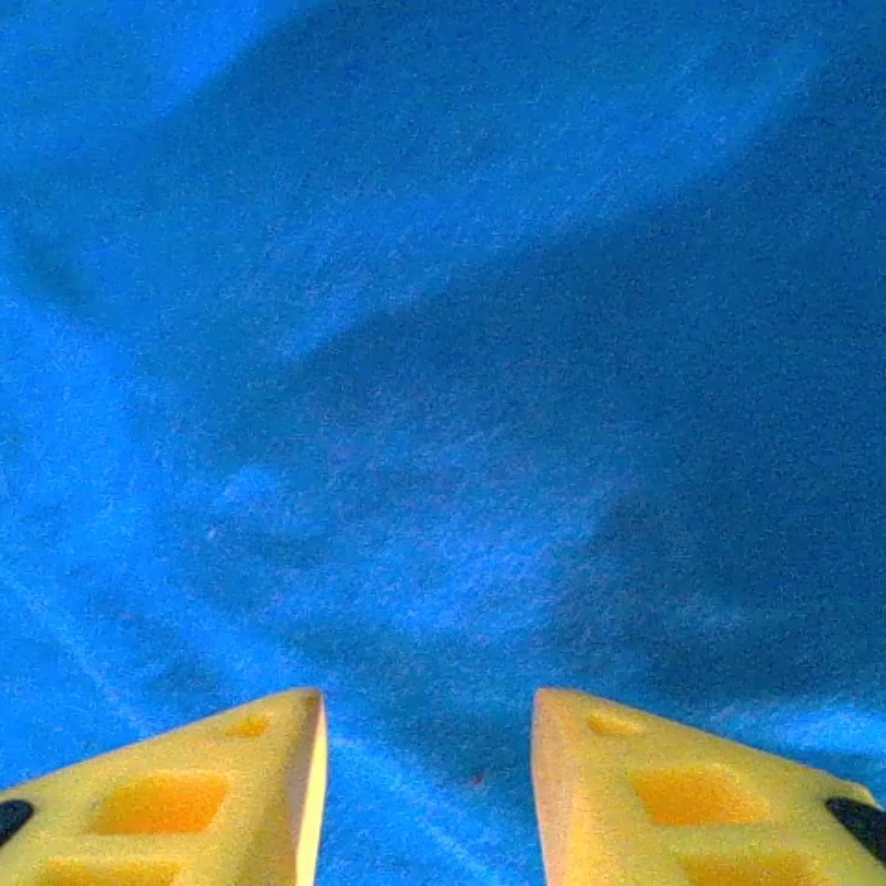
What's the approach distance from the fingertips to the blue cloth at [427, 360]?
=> I'd say 0.024m.
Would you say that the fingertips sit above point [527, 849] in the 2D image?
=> Yes.
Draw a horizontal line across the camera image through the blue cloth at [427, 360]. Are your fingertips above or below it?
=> The fingertips appear below the blue cloth at [427, 360] in the camera image.
